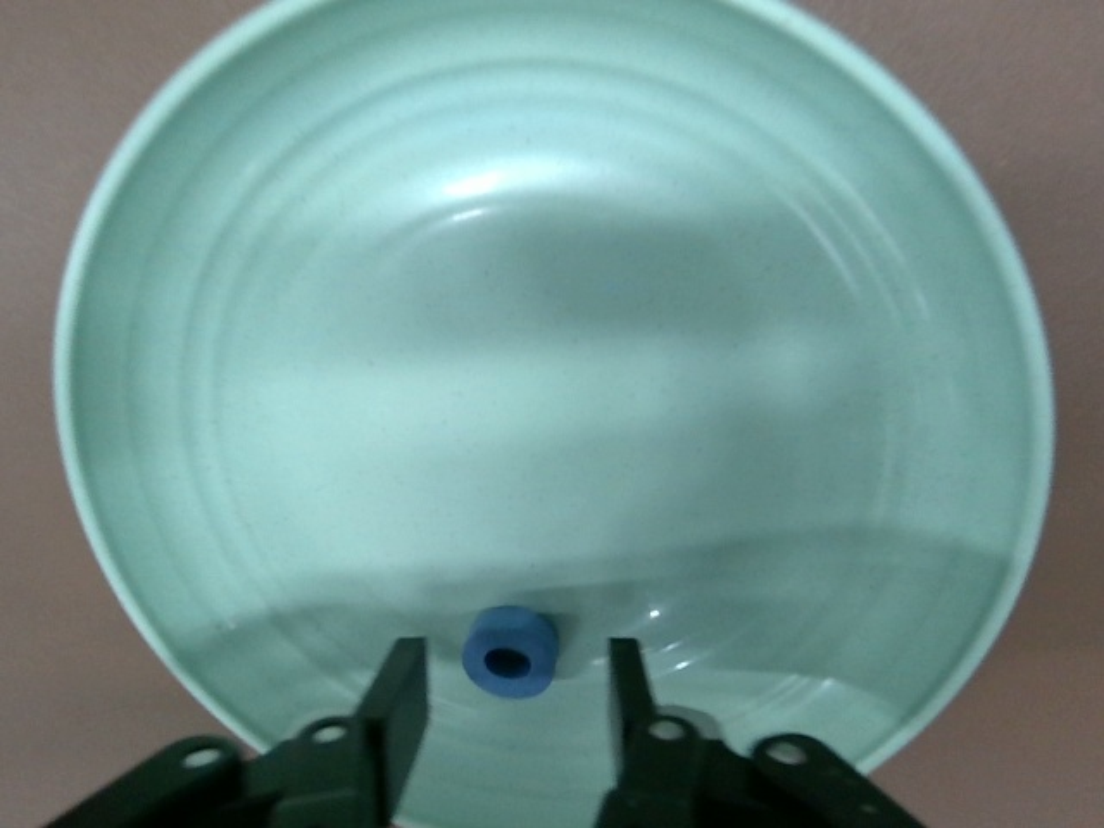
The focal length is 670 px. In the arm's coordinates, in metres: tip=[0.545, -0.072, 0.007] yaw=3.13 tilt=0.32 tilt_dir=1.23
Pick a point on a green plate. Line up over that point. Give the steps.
Green plate: at (259, 259)
Where the gripper would land: (515, 674)
Error right in the image ≈ -0.052 m
Error up in the image ≈ 0.099 m
Image right, in the arm's axes = (cos(yaw), sin(yaw)) = (cos(3.13), sin(3.13)) = (-1.000, 0.012)
Image up, in the arm's axes = (-sin(yaw), cos(yaw)) = (-0.012, -1.000)
Move = error right * image right + error up * image up = -0.052 * (-1.000, 0.012) + 0.099 * (-0.012, -1.000) = (0.051, -0.100) m
Goal = tip + move = (0.545, -0.072) + (0.051, -0.100) = (0.596, -0.172) m
Length of the move = sqrt(0.051^2 + (-0.100)^2) = 0.112 m
Lined up to begin with (within 0.02 m)? 0.112 >= 0.02, so no
